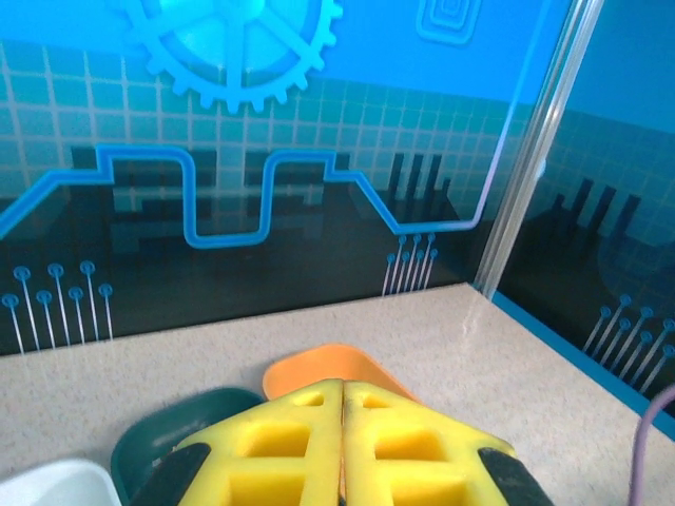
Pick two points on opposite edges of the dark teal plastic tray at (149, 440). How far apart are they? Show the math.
Actual size ≈ 14.6 cm
Opposite edges: (112, 478), (231, 388)
Size in the image = √((231 − 112)² + (478 − 388)²) = 149 px
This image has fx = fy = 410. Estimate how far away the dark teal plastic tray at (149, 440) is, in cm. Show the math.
Depth = focal length × actual size / size in the image = 410 × 14.6 / 149 = 40.2 cm
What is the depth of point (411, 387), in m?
0.62
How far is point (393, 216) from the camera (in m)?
0.77
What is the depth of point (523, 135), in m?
0.82
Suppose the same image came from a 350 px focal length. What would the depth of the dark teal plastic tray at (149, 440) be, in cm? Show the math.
Depth = focal length × actual size / size in the image = 350 × 14.6 / 149 = 34.3 cm
